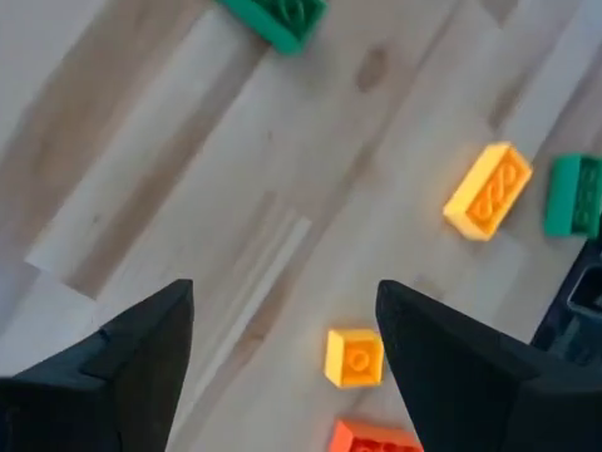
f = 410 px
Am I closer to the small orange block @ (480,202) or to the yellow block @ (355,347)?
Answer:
yellow block
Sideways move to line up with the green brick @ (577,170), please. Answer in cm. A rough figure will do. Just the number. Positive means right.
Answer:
24
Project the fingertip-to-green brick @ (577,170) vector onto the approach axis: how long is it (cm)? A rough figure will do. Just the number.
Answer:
21
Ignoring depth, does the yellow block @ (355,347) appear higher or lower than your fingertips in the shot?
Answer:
lower
